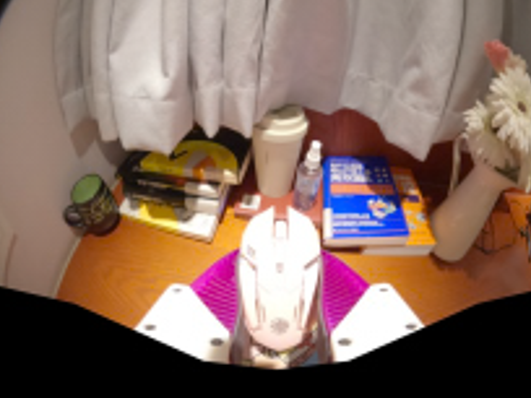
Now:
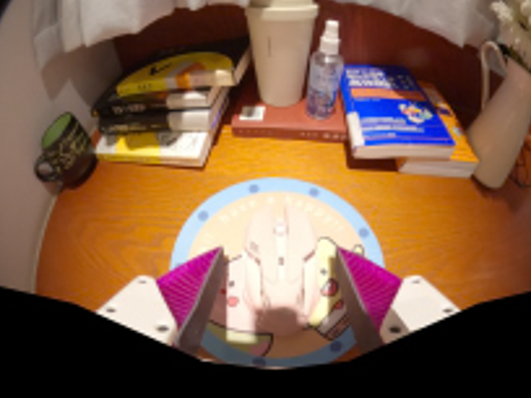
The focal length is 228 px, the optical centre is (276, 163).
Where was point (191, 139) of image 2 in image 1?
[202, 219]
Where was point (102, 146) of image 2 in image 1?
[126, 208]
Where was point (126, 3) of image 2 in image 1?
[158, 130]
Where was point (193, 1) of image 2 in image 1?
[210, 130]
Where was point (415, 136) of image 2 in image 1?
[375, 230]
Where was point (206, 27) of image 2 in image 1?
hidden
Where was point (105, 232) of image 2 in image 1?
[131, 279]
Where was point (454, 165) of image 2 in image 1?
[411, 247]
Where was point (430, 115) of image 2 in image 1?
[394, 209]
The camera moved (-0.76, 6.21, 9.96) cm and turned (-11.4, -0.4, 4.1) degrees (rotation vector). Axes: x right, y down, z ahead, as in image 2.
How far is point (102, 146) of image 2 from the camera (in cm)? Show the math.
Match in image 1: (126, 208)
Lens distortion: too large to triangulate
Depth by eye: about 29.2 cm
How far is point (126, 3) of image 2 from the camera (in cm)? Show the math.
Match in image 1: (158, 130)
Lens distortion: too large to triangulate
Depth by eye: about 12.0 cm
